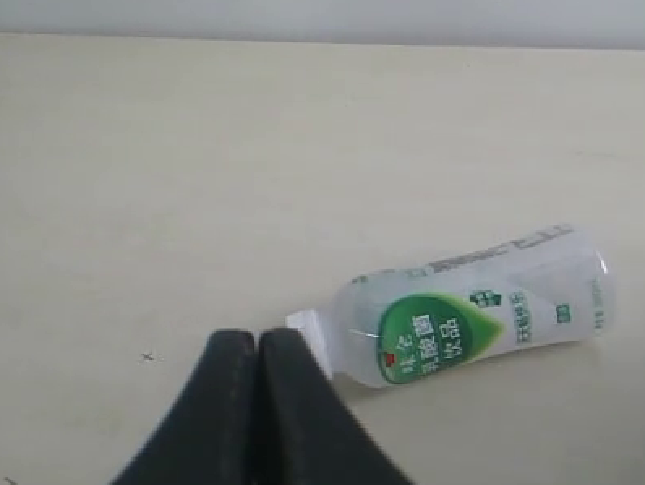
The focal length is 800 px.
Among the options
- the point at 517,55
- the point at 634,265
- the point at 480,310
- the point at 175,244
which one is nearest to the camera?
the point at 480,310

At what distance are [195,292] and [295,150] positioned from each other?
0.542ft

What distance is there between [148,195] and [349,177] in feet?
0.541

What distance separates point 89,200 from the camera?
25.58 inches

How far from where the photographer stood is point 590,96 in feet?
2.150

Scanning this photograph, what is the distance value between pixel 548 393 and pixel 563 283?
6.6 cm

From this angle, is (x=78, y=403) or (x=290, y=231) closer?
(x=78, y=403)

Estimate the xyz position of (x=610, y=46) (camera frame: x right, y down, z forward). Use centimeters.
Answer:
(24.6, -17.0, 70.4)

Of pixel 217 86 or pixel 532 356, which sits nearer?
pixel 532 356

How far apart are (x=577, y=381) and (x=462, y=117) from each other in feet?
0.850

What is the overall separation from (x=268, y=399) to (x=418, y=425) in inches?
15.03

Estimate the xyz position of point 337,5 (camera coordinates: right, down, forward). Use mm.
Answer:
(15, -225, 747)

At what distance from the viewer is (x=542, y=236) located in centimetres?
47.3

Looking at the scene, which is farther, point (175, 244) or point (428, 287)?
point (175, 244)

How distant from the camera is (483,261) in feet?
1.548

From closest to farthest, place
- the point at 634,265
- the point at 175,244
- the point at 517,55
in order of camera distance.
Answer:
the point at 634,265, the point at 175,244, the point at 517,55

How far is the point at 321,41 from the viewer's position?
78.3 cm

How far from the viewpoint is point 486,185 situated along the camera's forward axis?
598mm

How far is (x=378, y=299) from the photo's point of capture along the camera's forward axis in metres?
0.455

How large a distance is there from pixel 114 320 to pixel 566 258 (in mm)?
297

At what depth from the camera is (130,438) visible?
1.581 ft

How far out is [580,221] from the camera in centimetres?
56.0

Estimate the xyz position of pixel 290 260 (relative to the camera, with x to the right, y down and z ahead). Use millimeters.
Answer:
(-23, 13, 570)
